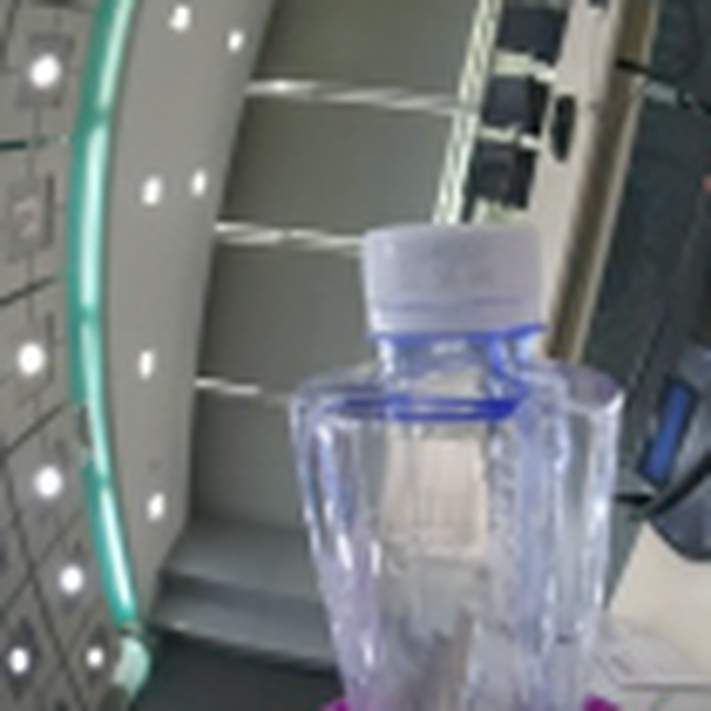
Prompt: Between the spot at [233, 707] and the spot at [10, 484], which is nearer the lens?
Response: spot at [10, 484]

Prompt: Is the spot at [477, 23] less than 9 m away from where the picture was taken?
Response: Yes

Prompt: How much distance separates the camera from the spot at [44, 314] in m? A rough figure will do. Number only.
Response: 2.9

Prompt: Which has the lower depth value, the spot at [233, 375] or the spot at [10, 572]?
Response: spot at [10, 572]

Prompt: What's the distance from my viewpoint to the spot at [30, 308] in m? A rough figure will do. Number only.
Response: 2.7

